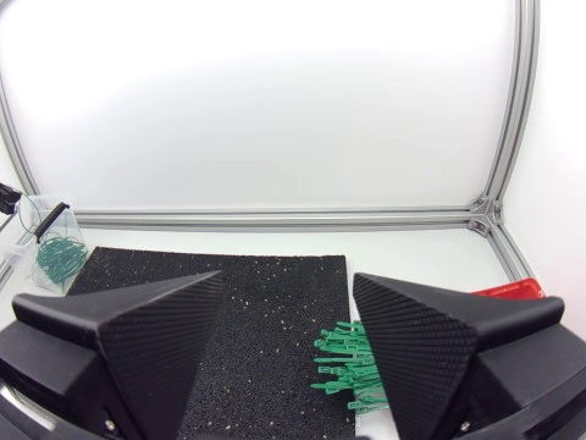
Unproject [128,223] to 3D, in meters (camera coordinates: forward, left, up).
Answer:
(0.634, 0.427, -0.012)

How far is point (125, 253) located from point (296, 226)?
1.320 feet

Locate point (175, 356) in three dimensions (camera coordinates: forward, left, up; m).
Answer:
(0.073, 0.036, -0.043)

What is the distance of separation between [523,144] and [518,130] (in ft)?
0.110

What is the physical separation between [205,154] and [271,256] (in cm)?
25.0

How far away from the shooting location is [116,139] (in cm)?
53.0

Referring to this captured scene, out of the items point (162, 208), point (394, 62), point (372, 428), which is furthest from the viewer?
point (162, 208)

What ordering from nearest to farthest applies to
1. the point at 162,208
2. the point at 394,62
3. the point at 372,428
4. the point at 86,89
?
the point at 372,428, the point at 394,62, the point at 86,89, the point at 162,208

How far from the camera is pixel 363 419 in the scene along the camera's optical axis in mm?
298

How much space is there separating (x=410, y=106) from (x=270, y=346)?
0.481 metres

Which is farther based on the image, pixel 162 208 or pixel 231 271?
pixel 162 208

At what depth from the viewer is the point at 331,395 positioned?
1.061 ft

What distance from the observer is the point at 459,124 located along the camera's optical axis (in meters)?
0.463

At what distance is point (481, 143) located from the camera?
1.577 ft

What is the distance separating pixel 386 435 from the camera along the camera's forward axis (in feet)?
0.896

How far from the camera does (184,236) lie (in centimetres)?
61.1

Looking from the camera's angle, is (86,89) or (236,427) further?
(86,89)

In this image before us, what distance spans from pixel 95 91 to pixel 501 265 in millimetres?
964

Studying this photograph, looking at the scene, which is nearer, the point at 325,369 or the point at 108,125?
the point at 325,369

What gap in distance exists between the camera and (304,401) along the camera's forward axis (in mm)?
319

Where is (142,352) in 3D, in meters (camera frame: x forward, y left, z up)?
(0.057, 0.038, -0.034)

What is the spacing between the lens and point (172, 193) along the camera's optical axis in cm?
61.8

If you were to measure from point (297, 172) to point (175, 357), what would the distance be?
0.514 meters
